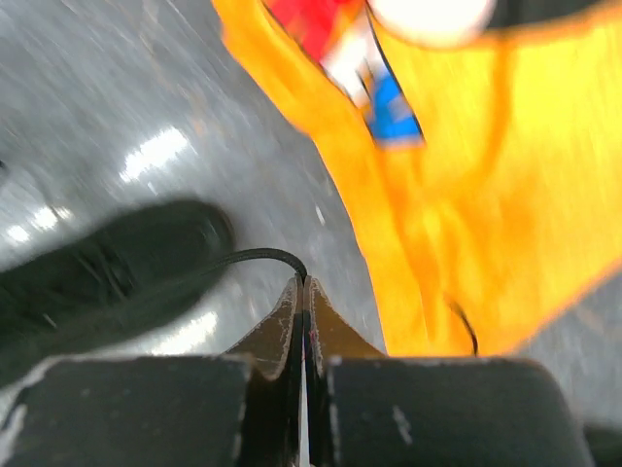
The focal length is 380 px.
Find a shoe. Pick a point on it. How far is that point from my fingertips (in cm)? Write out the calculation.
Where the fingertips would meet: at (304, 287), depth ≈ 14.9 cm
Shoe: at (91, 294), depth ≈ 25.4 cm
Forward = object depth - fingertip depth = 25.4 - 14.9 = 10.5 cm
Right of the fingertips ≈ -14.4 cm
Down from the fingertips ≈ 2.0 cm
Straight-line distance = sqrt(forward^2 + right^2 + down^2) = sqrt(10.5^2 + (-14.4)^2 + 2.0^2) = 17.9 cm
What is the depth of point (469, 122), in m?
0.25
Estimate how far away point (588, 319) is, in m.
0.41
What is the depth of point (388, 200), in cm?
33.5
